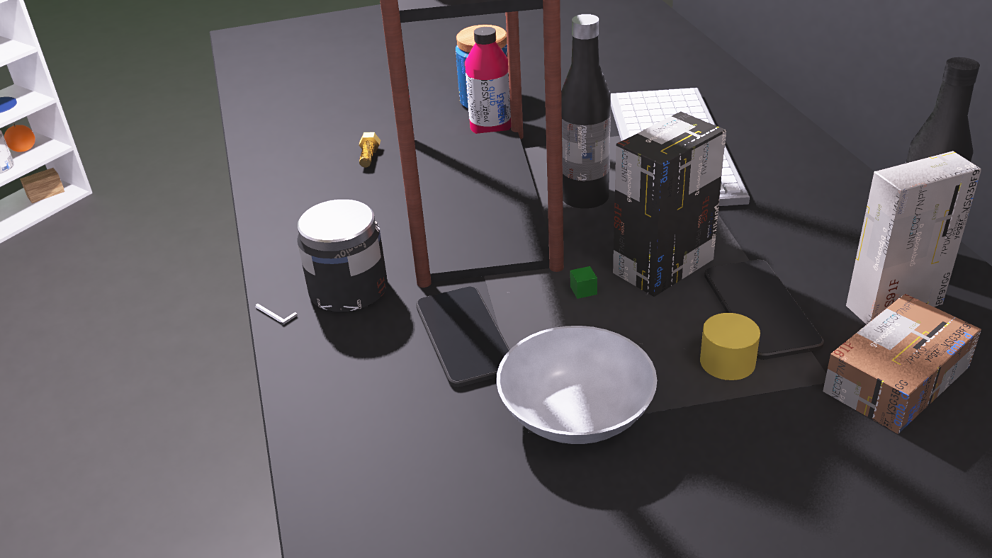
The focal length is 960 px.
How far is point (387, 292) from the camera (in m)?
1.068
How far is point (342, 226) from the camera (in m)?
1.005
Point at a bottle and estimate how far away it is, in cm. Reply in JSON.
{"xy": [585, 120], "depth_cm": 111.0}
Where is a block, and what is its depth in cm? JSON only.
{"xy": [583, 282], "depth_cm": 102.8}
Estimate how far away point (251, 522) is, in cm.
169.2
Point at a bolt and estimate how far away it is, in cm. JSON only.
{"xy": [368, 148], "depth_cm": 129.7}
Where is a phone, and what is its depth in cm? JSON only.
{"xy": [463, 335], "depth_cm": 98.8}
